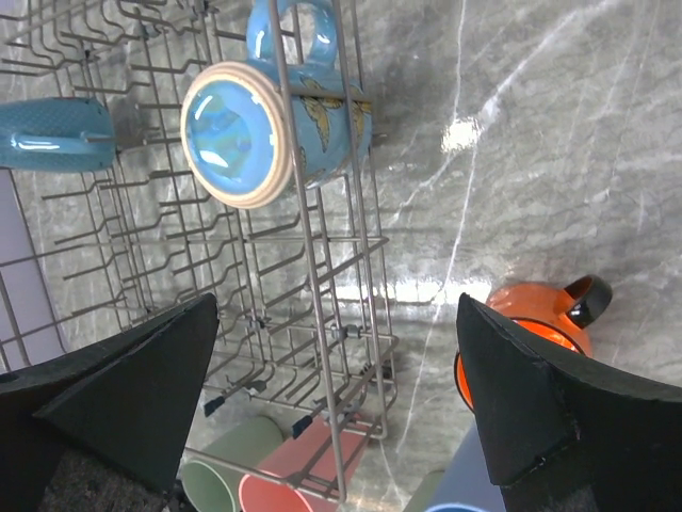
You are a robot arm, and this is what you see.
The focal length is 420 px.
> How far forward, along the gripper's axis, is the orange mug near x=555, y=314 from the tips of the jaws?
About 62 mm.
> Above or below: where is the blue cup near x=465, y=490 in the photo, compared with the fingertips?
Below.
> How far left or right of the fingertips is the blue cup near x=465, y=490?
86 mm to the right.
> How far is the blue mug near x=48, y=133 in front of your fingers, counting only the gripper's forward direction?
About 271 mm.
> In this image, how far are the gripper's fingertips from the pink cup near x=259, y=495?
About 334 mm.
